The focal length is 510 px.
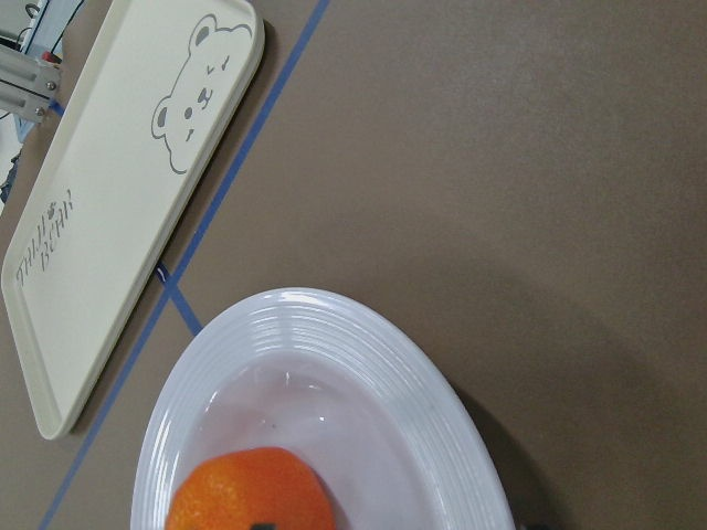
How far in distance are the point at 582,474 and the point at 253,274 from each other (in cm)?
20.2

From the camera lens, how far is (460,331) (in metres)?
0.21

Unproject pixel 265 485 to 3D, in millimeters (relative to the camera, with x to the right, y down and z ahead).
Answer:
(-36, 88, 203)

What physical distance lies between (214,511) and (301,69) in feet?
0.80

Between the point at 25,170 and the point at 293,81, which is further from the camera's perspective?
the point at 25,170

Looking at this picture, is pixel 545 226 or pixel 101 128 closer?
pixel 545 226

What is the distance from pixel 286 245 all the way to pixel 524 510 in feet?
0.58

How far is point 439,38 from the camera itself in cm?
24.8

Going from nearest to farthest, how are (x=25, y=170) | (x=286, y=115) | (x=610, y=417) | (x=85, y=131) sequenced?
1. (x=610, y=417)
2. (x=286, y=115)
3. (x=85, y=131)
4. (x=25, y=170)

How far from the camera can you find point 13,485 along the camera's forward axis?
480 mm

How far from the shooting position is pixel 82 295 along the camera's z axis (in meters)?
0.45

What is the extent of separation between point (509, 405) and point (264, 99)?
0.786 ft

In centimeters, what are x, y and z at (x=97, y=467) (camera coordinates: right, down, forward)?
(-19.3, 15.4, 38.4)

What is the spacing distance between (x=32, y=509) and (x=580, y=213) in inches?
19.87

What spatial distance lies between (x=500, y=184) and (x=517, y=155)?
14mm

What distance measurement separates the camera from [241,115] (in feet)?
1.13

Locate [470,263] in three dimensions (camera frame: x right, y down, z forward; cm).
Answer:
(4.9, 0.0, 21.7)

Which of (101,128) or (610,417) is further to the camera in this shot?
(101,128)

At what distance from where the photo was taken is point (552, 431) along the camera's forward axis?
185mm

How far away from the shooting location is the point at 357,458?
0.702 feet

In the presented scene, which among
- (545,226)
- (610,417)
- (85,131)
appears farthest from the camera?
(85,131)

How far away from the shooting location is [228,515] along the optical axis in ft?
0.63

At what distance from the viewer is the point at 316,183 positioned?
28.6 cm
